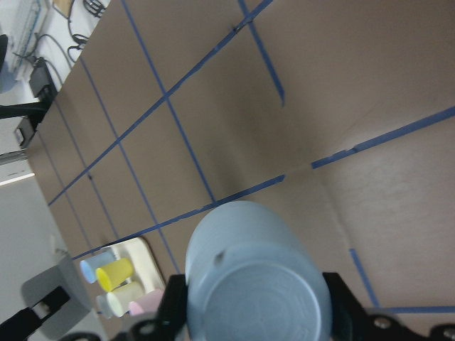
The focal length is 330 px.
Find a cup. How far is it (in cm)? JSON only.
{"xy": [112, 273], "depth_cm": 94.2}
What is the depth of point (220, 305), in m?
0.13
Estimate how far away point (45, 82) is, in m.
1.24
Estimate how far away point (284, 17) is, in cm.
45.4
